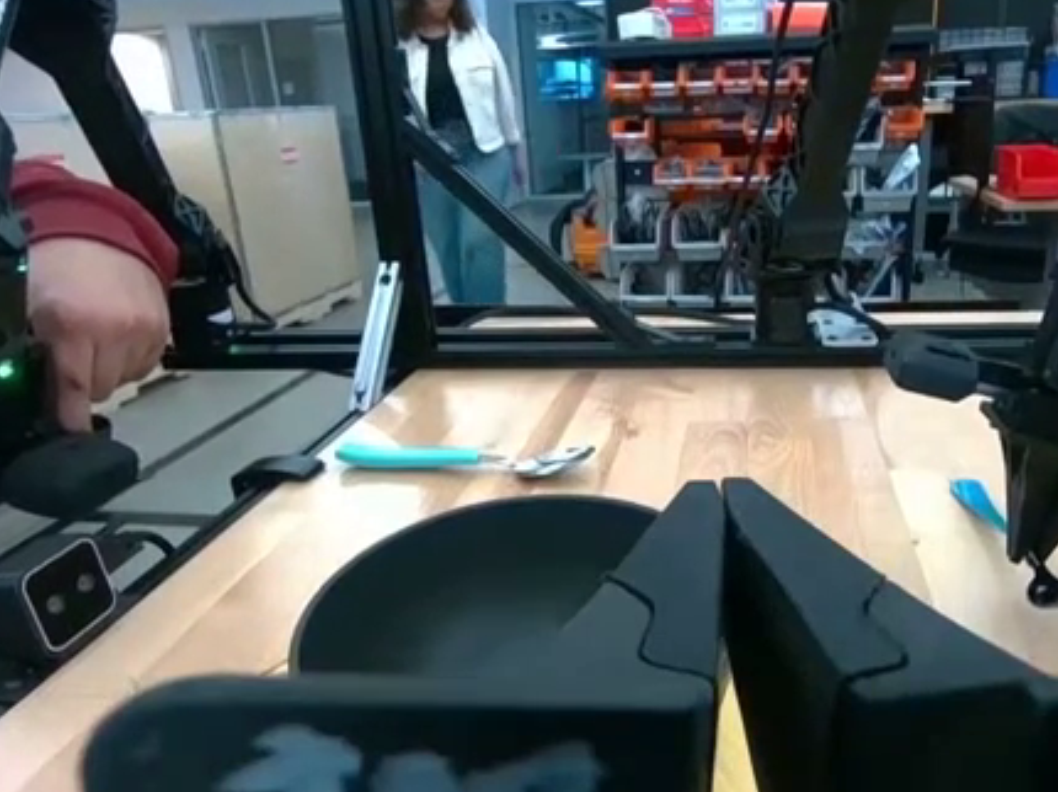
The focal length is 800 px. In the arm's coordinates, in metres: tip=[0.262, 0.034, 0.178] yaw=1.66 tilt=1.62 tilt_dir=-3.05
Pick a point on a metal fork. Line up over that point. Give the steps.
Metal fork: at (1054, 594)
Going straight down, the gripper lands: below the picture
Error right in the picture ≈ 0.182 m
Error up in the picture ≈ 0.238 m
Picture right, in the arm's axes = (cos(yaw), sin(yaw)) = (cos(1.66), sin(1.66)) = (-0.089, 0.996)
Picture up, in the arm's axes = (-sin(yaw), cos(yaw)) = (-0.996, -0.089)
Move = error right · picture right + error up · picture up = 0.182 · (-0.089, 0.996) + 0.238 · (-0.996, -0.089) = (-0.253, 0.160) m
Target = tip + move = (0.262, 0.034) + (-0.253, 0.160) = (0.009, 0.194) m
Distance to move = √((-0.253)² + 0.160²) = 0.299 m
Lined up before the move (within 0.02 m)? 0.299 ≥ 0.02, so no
